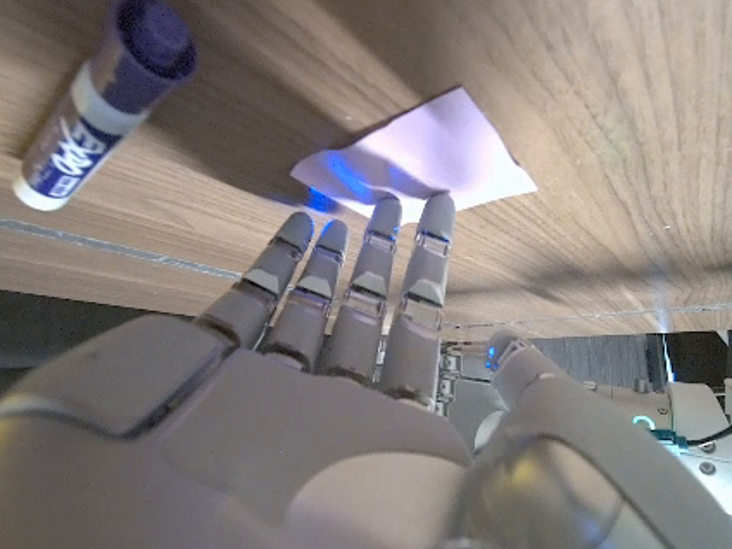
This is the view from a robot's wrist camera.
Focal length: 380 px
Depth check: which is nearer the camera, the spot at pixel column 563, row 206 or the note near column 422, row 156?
the note near column 422, row 156

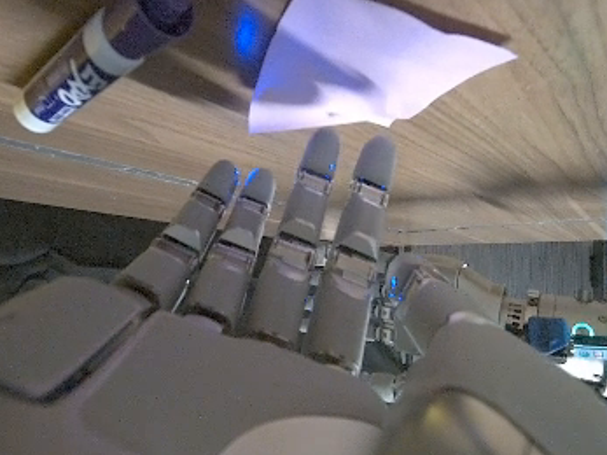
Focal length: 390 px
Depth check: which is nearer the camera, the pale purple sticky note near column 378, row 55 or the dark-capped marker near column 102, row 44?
the dark-capped marker

